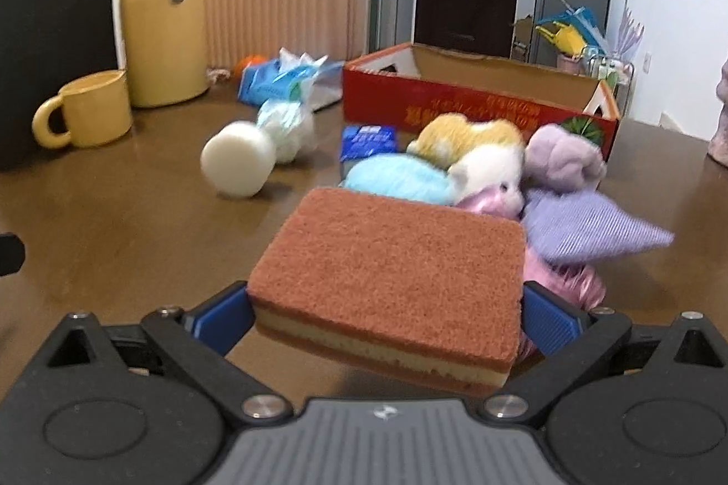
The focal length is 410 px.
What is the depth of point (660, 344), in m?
0.067
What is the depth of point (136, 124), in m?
0.502
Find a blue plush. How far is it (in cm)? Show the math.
Pixel: (395, 182)
Endpoints: (351, 167), (454, 185)
Size in the image = √((454 − 351)² + (185 − 167)²) = 105 px
True size ≈ 8.4 cm
Distance = focal length × true size / size in the image = 410 × 8.4 / 105 = 32.8 cm
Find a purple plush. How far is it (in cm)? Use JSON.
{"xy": [564, 157], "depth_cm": 31.6}
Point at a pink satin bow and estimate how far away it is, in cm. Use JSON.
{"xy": [569, 279], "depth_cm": 21.1}
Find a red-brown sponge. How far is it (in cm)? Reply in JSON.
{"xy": [392, 268], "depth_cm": 13.5}
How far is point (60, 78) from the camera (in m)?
0.436
